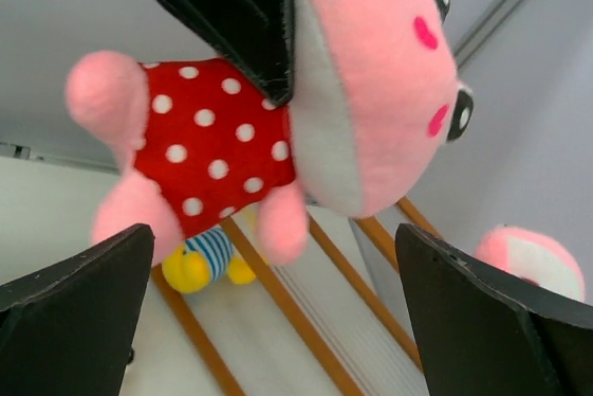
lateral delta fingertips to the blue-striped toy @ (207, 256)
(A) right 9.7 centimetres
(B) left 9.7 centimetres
B
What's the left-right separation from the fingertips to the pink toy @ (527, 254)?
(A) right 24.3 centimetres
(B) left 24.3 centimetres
A
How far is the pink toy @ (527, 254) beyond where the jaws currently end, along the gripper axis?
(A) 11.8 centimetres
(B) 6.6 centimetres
A
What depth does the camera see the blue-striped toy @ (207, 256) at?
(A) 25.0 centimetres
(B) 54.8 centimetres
B
